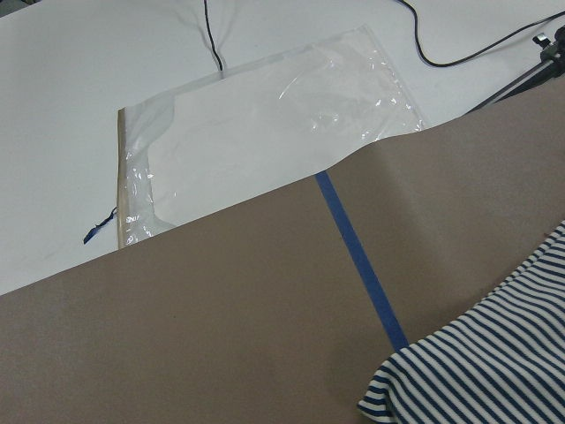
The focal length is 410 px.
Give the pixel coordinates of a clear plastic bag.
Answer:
(266, 132)

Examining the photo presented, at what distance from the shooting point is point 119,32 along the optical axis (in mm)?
689

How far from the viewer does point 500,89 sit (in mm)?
476

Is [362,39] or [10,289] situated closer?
[10,289]

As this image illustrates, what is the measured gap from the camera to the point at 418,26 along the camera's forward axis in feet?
1.822

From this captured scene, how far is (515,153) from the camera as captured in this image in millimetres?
314

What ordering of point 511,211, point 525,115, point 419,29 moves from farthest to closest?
point 419,29, point 525,115, point 511,211

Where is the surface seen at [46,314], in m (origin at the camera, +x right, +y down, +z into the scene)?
(-0.191, 0.081, 0.331)

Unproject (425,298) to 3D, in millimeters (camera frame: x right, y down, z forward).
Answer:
(95, 56, 275)

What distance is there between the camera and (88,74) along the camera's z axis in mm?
650

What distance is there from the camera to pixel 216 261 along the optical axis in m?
0.323

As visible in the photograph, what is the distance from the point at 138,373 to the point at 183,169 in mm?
278

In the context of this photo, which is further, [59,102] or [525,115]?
[59,102]

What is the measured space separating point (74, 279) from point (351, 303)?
22.8cm

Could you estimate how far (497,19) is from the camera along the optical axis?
53.1 cm

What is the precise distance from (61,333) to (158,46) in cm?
48.6

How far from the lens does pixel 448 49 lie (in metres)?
0.524

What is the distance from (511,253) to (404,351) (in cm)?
10.3
